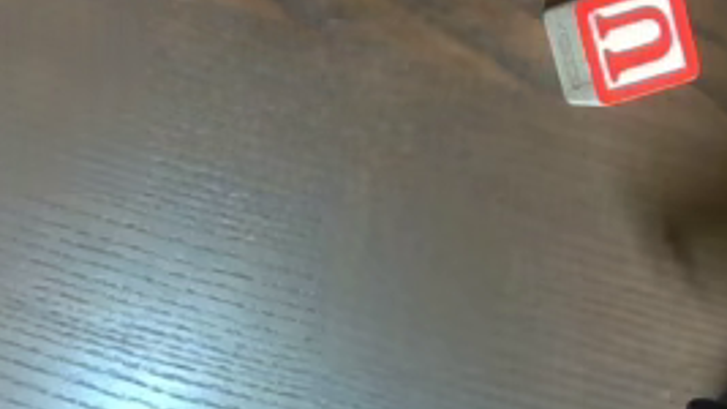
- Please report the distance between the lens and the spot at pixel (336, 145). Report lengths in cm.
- 27 cm
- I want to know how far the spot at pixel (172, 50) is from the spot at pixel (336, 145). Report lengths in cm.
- 6 cm
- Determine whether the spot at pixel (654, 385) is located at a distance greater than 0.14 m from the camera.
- yes
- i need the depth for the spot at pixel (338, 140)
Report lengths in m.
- 0.27 m
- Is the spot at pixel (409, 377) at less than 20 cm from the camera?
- no
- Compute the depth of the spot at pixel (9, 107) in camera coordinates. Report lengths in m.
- 0.26 m
